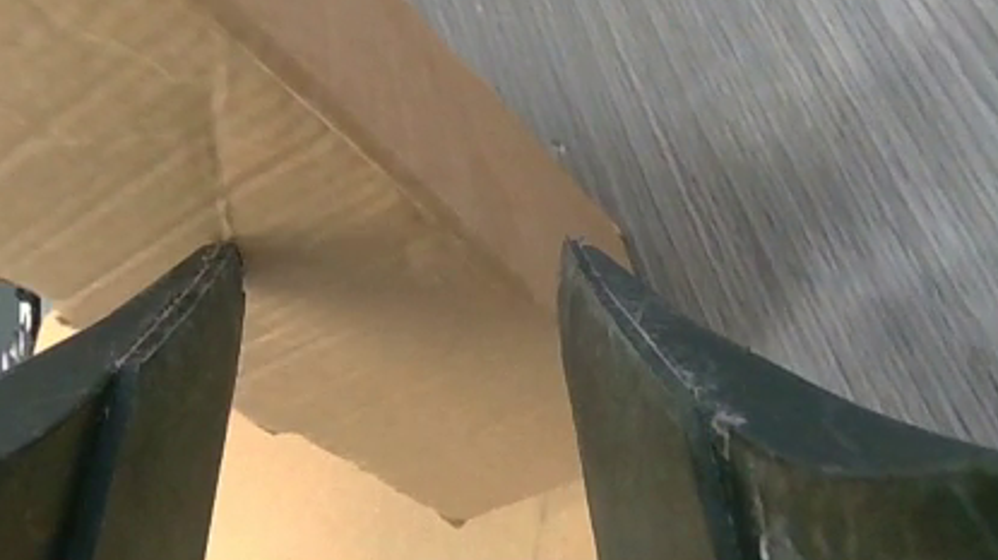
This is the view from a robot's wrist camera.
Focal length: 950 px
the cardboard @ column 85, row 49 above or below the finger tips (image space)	Above.
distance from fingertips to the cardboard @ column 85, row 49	2.2 inches.
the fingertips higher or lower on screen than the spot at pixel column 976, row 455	Higher.
